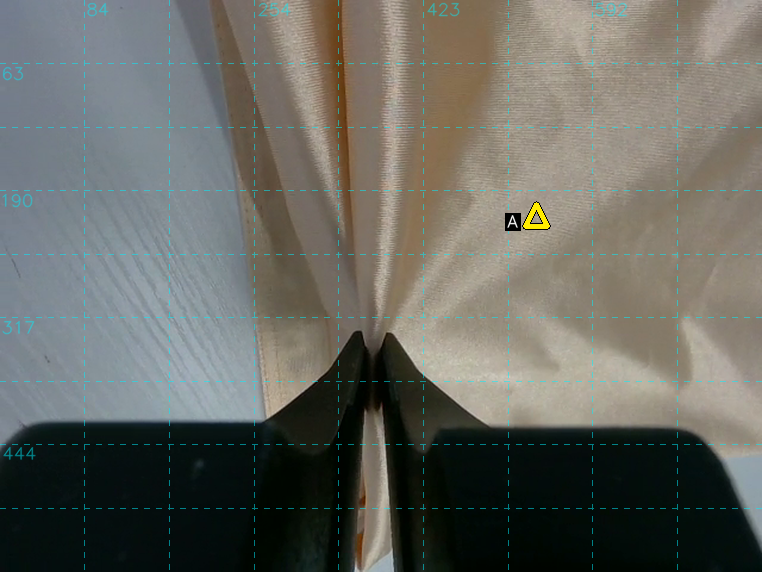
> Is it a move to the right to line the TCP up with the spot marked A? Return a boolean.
true
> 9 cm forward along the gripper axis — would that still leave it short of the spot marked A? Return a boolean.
false
